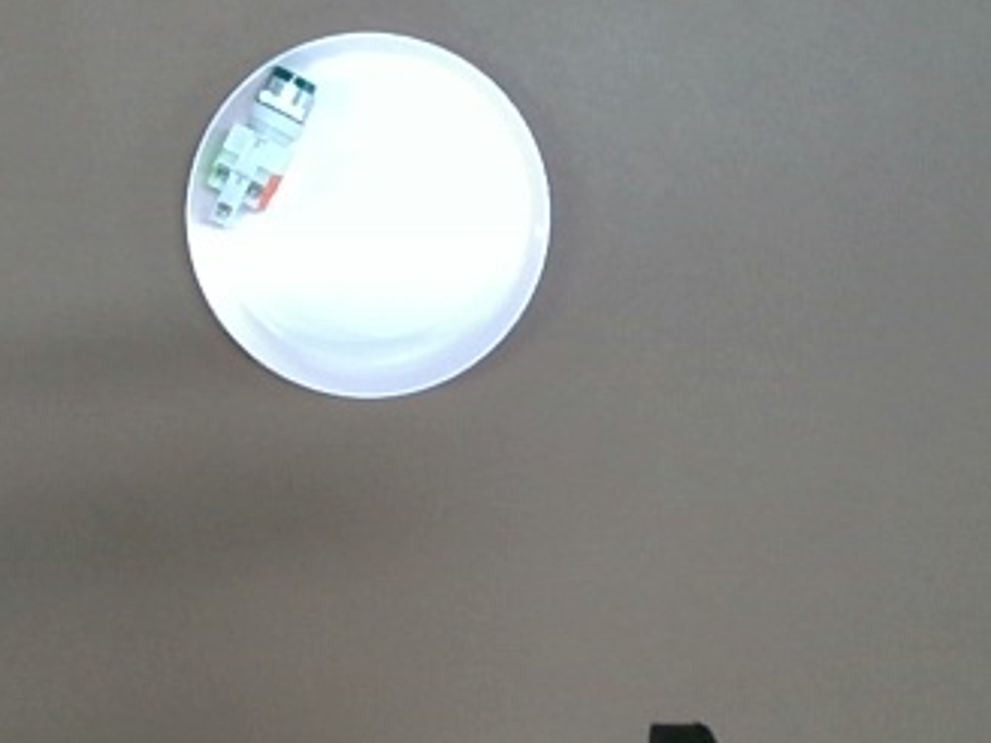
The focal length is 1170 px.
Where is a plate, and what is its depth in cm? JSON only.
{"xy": [391, 261], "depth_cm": 60.7}
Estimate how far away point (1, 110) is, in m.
0.61
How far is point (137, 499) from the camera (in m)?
0.63
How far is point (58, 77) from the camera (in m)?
0.60
